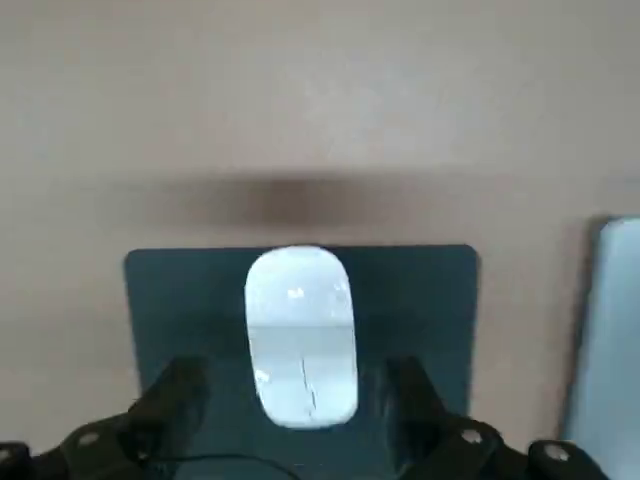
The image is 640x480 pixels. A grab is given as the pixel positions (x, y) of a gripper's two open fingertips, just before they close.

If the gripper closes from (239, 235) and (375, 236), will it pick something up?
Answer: No

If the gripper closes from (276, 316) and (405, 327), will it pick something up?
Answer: No

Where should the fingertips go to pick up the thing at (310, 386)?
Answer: [[238, 338], [373, 331]]

